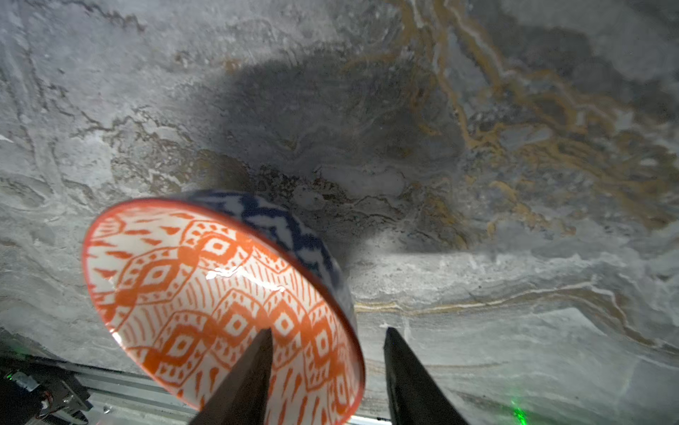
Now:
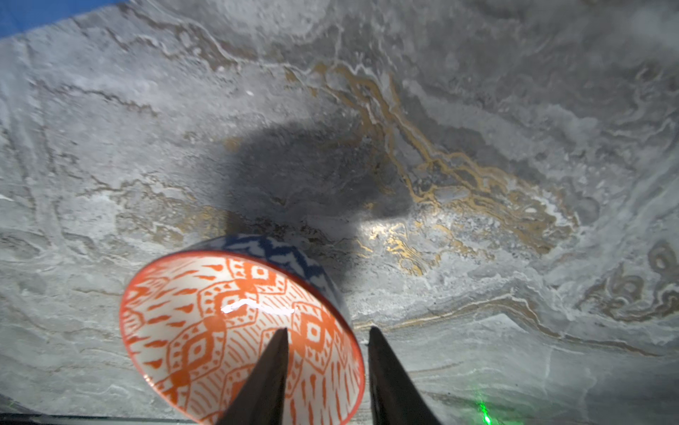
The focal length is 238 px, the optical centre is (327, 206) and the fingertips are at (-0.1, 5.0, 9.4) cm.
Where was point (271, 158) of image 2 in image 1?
[279, 85]
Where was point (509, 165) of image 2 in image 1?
[625, 89]
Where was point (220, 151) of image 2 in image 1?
[217, 77]
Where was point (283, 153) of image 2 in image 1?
[293, 77]
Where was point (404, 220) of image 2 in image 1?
[450, 173]
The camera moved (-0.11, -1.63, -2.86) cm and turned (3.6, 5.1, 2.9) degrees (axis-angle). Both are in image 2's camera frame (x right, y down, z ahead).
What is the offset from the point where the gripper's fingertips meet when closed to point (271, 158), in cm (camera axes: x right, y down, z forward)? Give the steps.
In image 1: (279, 85)
Lens distortion: small
Without the rotation = (279, 85) rotated by (-3.6, -5.1, -2.9) degrees = (253, 104)
Parallax in y = 104 - 158 = -54 px
Pixels from centre = 104 - 206 = -102 px
Depth = (focal length · move down - pixels from centre · move ahead) / parallax = (238 · (-1.63) - (-102) · (-2.86)) / (-54) = (-387.94 - 291.72) / (-54) = -679.66 / (-54) = 12.6 cm
Right of the camera ≈ -2.9 cm
Down from the camera ≈ -2.4 cm
Offset = (right, down, depth) - fingertips = (-2.9, -2.4, 12.6) - (-0.1, 5.0, 9.4) = (-2.8, -7.4, 3.2) cm
Would the fingertips close on that exact spot? no
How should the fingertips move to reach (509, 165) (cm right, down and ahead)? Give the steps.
In image 1: (625, 89)
Lens distortion: small
Without the rotation = (625, 89) rotated by (-3.6, -5.1, -2.9) degrees = (564, 105)
Parallax in y = 105 - 165 = -60 px
Pixels from centre = 105 - 206 = -101 px
Depth = (focal length · move down - pixels from centre · move ahead) / parallax = (238 · (-1.63) - (-101) · (-2.86)) / (-60) = (-387.94 - 288.86) / (-60) = -676.8 / (-60) = 11.3 cm
Right of the camera ≈ 8.7 cm
Down from the camera ≈ -1.8 cm
Offset = (right, down, depth) - fingertips = (8.7, -1.8, 11.3) - (-0.1, 5.0, 9.4) = (8.8, -6.8, 1.9) cm
Would the fingertips close on that exact spot? no
